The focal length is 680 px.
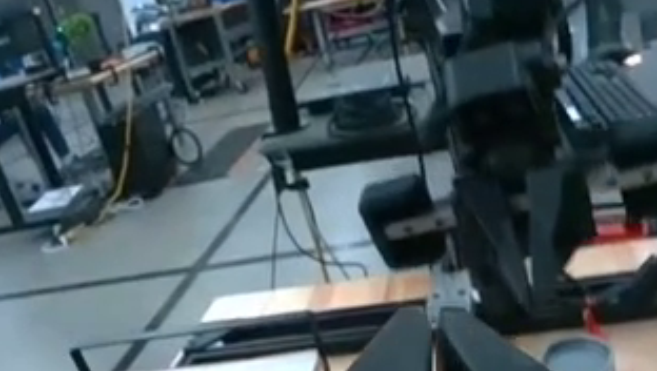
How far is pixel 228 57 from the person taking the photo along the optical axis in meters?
5.862

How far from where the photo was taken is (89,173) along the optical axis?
4929mm

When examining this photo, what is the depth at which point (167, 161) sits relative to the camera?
4.854m

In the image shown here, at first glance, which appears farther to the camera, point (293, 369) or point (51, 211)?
point (51, 211)

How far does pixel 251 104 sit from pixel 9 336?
10.600ft

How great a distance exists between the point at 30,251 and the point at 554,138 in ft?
14.289

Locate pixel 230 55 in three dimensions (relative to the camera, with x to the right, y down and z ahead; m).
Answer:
(-0.818, -1.087, 5.882)

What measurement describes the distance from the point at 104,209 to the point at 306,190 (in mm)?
3629

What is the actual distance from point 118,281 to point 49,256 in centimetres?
88.3

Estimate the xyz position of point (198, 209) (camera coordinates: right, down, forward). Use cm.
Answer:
(-79.3, 15.4, 426.9)

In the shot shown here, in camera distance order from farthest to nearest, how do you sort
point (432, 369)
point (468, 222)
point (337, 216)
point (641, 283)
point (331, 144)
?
point (337, 216)
point (331, 144)
point (641, 283)
point (468, 222)
point (432, 369)

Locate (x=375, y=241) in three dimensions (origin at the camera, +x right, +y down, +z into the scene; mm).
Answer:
(29, 35, 417)

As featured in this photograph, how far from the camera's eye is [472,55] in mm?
377

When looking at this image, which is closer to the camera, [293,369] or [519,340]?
[293,369]

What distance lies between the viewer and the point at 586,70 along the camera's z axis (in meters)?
1.325

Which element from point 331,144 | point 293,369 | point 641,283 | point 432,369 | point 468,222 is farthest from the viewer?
point 331,144

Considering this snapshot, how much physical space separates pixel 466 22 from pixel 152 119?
4.599 metres

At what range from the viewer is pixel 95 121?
473.8 centimetres

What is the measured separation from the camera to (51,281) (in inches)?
146.28

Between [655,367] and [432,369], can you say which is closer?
[432,369]

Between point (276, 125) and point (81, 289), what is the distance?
2.660 meters

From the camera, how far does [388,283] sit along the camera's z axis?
88.5 cm

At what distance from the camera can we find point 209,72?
5890 mm
